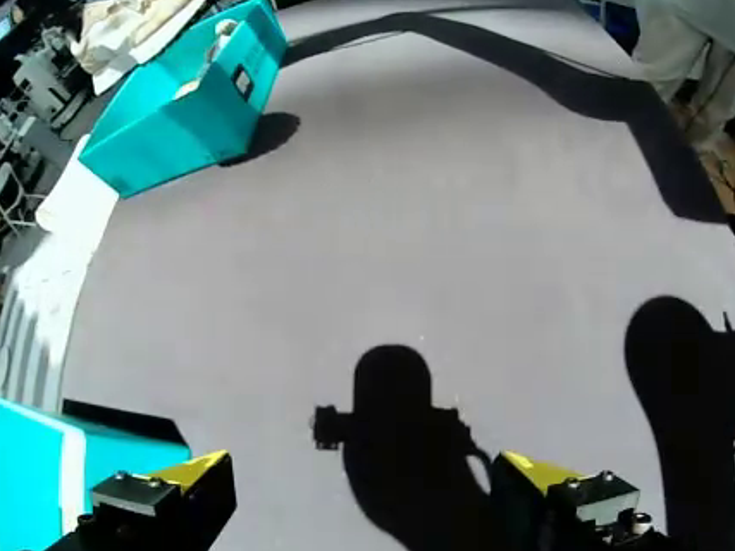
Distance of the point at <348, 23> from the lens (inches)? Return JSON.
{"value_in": 25.6}
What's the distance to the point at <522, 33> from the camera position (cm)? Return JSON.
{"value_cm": 50.4}
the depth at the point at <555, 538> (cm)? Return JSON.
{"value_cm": 6.2}
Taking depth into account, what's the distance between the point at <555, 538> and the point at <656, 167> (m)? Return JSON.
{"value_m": 0.456}
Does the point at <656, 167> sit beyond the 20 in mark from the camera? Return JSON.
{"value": false}
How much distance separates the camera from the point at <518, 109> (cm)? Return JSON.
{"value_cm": 41.7}
